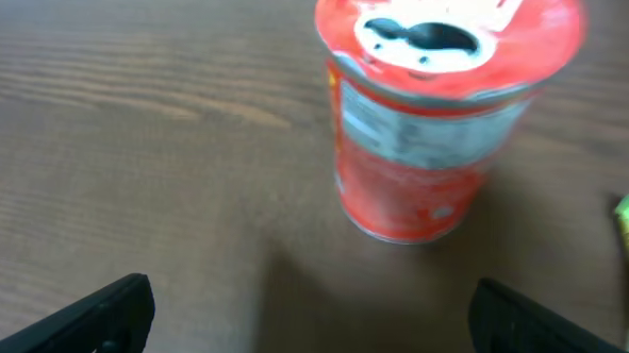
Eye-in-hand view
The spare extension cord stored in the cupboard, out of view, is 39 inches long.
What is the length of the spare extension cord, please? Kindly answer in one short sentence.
The spare extension cord is 39 inches long.
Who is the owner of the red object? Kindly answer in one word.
Indeterminable
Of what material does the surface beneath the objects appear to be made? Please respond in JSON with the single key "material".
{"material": "wood"}
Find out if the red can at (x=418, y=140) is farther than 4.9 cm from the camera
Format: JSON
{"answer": true}
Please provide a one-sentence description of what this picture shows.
A red can with a pale band stands on a dark brown wooden surface, with two black gripper fingers visible at the lower edge of the picture and part of a green and yellow object at the right edge.
